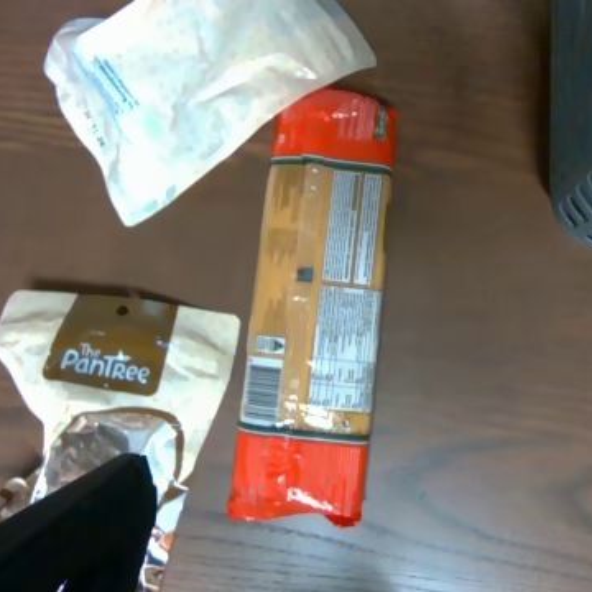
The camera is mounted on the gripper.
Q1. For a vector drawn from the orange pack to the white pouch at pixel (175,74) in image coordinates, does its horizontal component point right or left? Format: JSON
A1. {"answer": "left"}

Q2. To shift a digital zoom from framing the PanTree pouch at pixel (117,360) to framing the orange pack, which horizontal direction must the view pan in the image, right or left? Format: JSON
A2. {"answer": "right"}

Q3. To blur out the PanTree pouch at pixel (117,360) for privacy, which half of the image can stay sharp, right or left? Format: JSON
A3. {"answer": "right"}

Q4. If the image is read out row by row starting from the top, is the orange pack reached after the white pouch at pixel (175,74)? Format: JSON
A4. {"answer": "yes"}

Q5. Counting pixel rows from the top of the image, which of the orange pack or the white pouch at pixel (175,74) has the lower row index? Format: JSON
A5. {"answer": "the white pouch"}

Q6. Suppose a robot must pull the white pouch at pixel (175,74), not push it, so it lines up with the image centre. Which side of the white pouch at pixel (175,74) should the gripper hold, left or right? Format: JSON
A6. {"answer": "right"}

